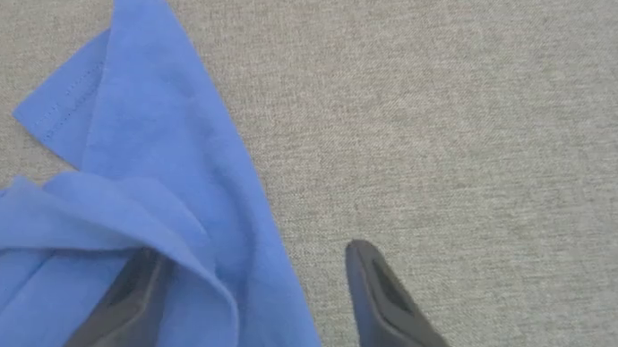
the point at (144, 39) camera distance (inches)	7.0
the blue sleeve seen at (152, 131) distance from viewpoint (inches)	6.4
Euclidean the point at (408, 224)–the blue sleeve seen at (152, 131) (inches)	3.9
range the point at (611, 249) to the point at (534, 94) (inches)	2.5
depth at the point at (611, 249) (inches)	6.2
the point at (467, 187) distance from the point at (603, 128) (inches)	2.3
